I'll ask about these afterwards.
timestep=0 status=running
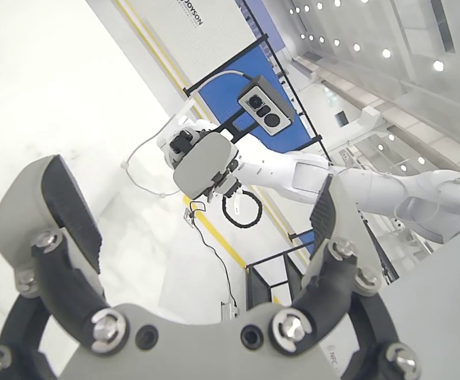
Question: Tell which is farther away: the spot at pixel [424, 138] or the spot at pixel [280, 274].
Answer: the spot at pixel [424, 138]

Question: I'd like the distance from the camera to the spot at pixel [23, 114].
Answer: roughly 0.29 meters

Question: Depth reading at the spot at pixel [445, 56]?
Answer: roughly 7.58 meters

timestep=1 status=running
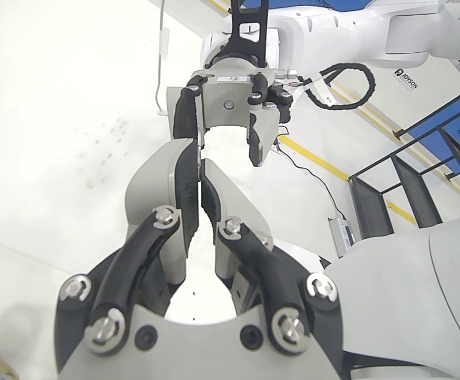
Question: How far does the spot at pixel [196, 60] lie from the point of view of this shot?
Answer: roughly 0.56 meters

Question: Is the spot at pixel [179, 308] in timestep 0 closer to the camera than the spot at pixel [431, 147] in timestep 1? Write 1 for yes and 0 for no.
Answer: 1

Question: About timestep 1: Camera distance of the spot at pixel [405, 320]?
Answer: roughly 0.36 meters

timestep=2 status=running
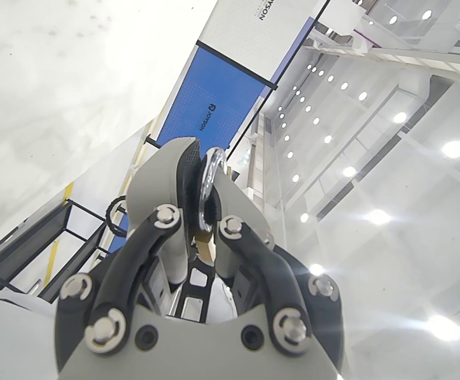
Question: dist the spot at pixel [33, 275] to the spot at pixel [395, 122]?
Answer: roughly 10.32 meters

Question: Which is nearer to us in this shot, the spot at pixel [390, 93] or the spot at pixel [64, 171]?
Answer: the spot at pixel [64, 171]

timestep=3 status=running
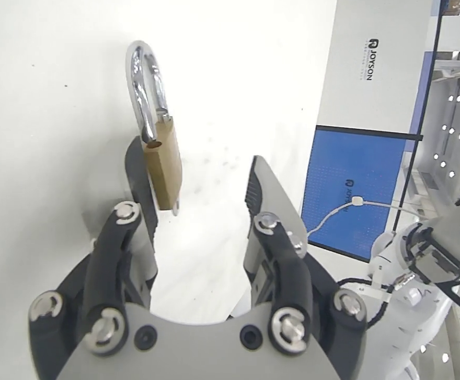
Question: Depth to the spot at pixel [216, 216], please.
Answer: roughly 0.25 meters

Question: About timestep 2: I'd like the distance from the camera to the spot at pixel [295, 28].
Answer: roughly 2.48 meters

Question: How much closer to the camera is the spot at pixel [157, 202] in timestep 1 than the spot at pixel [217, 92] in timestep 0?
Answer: 2.97 meters

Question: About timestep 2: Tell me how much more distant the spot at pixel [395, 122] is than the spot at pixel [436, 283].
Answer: roughly 1.94 meters

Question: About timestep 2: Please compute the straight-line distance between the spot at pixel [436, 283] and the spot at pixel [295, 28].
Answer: roughly 7.38 meters

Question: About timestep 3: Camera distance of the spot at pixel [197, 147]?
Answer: roughly 0.18 meters

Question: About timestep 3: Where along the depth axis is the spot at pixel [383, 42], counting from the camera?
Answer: roughly 2.30 meters

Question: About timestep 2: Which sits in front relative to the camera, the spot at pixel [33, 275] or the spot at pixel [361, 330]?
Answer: the spot at pixel [33, 275]

